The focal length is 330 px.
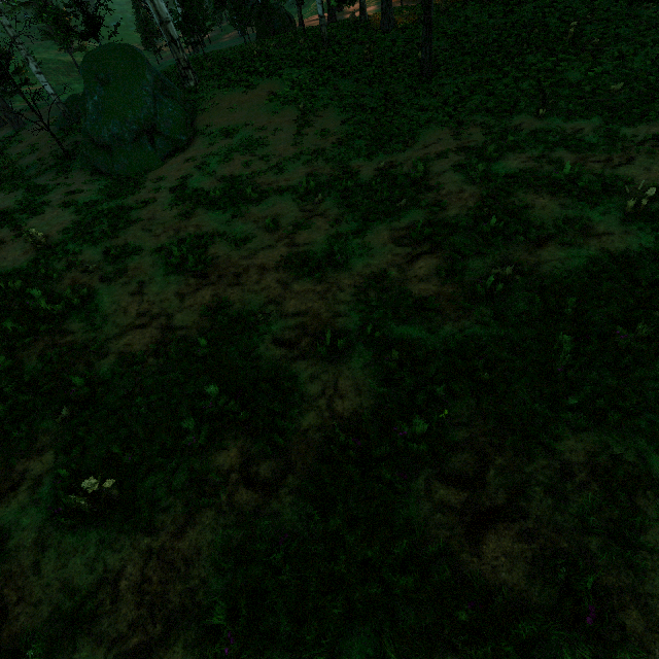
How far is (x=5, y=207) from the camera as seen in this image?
15.6 meters

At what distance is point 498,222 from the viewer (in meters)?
8.38

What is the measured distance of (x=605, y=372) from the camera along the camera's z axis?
5422 mm

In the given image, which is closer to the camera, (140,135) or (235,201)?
(235,201)

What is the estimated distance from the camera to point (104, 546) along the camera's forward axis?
494 cm

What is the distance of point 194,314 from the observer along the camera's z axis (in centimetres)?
864

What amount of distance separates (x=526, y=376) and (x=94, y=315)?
1040cm

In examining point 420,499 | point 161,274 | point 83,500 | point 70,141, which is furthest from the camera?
point 70,141

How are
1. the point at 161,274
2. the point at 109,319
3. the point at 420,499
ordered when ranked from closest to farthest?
the point at 420,499, the point at 109,319, the point at 161,274

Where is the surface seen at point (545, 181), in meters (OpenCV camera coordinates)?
(6.11, -4.18, 9.33)

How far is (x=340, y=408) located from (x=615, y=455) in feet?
13.1

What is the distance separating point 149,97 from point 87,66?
422 cm

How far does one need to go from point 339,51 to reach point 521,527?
24.4 m

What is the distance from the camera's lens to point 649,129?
10867 mm

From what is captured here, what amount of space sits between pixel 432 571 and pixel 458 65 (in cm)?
2093

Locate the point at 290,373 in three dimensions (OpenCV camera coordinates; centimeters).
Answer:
(-77, 87, 656)

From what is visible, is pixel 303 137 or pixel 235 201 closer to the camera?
pixel 235 201

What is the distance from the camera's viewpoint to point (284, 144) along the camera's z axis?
16.0 m

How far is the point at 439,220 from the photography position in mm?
9258

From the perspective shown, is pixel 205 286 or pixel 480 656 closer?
pixel 480 656

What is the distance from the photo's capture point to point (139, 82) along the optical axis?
17.5 m

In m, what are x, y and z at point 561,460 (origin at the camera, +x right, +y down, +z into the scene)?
(3.27, 1.85, 4.64)

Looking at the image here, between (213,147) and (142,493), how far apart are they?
56.9 feet
